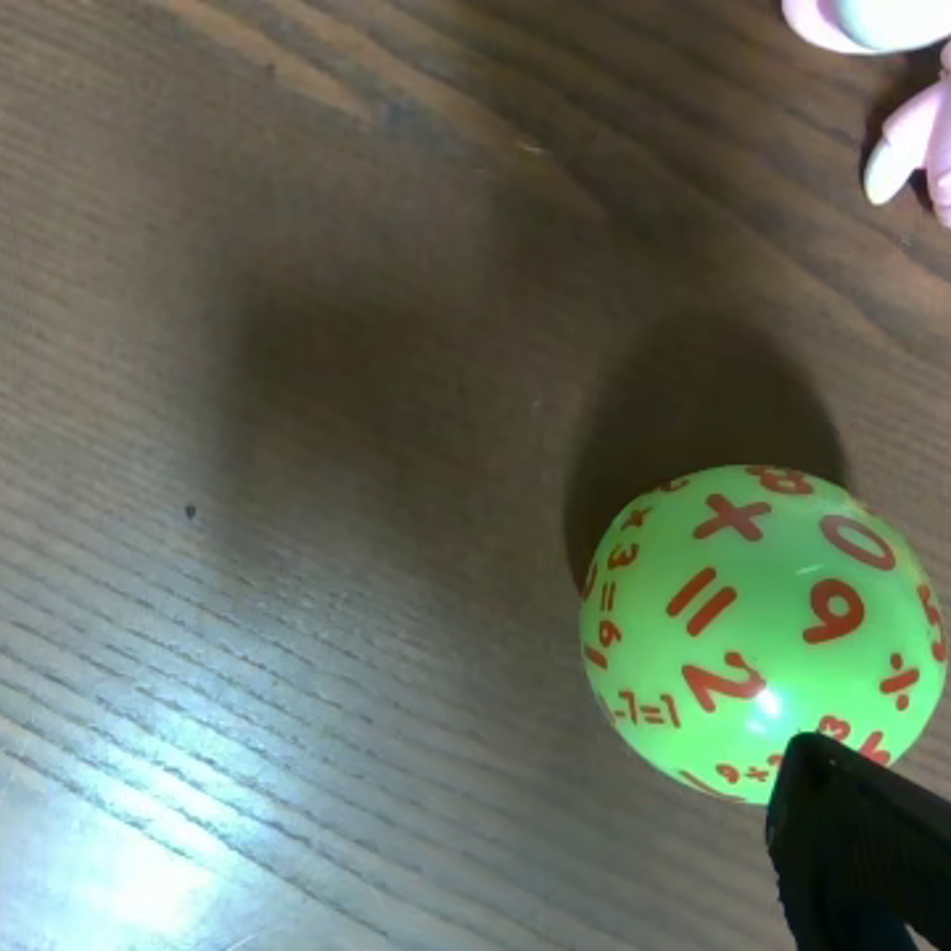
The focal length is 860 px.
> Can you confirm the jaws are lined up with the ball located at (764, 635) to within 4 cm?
No
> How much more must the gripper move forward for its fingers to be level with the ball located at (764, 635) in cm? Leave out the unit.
4.7
